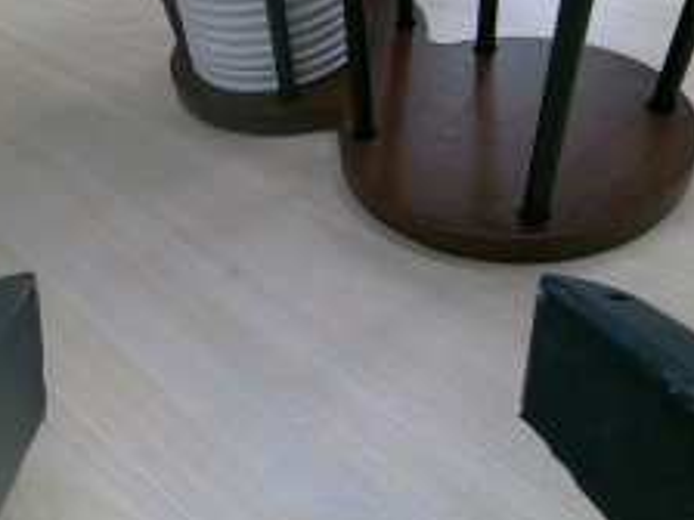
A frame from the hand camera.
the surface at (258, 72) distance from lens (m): 0.249
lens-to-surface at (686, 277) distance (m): 0.195
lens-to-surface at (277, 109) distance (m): 0.248
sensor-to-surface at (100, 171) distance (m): 0.249
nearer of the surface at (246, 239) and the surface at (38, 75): surface at (246, 239)
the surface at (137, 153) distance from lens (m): 0.255
